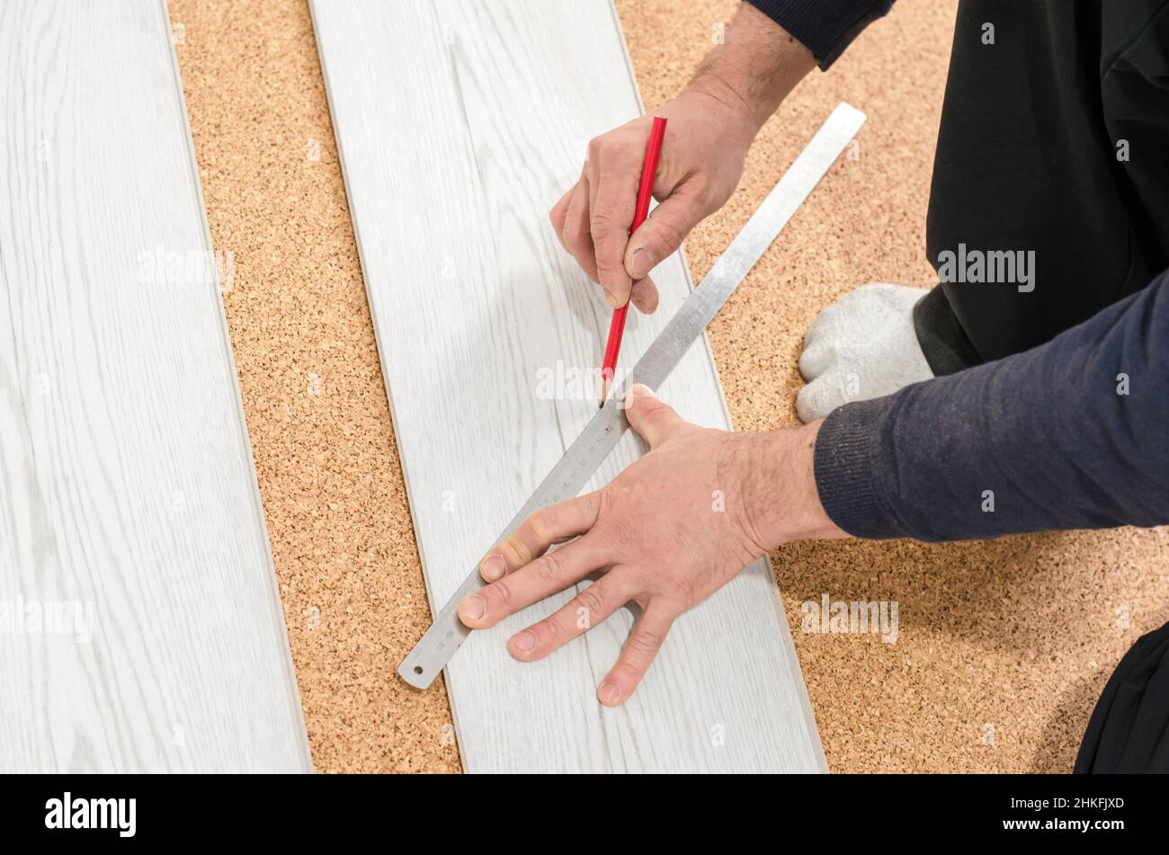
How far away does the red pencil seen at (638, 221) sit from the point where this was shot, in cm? Around 74.0 cm.
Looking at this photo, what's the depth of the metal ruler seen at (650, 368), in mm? Its depth is about 815 mm.
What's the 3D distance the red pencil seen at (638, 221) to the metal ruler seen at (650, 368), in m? About 0.104 m.
